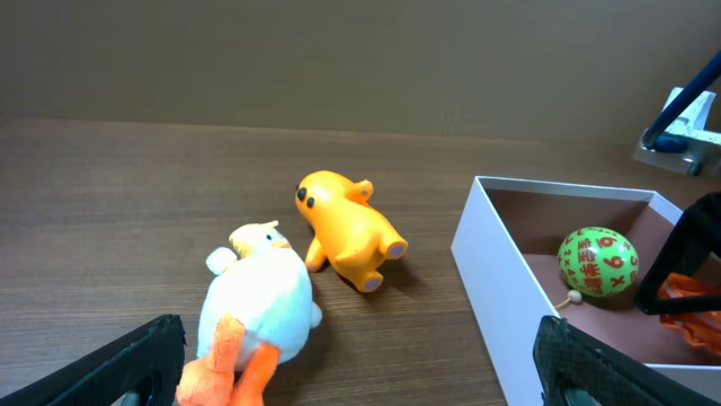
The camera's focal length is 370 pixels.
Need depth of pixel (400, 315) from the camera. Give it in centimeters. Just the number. 31.3
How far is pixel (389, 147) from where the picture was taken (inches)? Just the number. 23.3
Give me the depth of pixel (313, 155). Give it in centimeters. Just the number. 53.9
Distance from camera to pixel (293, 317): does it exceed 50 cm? no
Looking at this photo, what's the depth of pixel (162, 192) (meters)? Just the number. 0.421
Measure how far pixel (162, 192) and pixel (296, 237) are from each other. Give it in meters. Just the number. 0.174
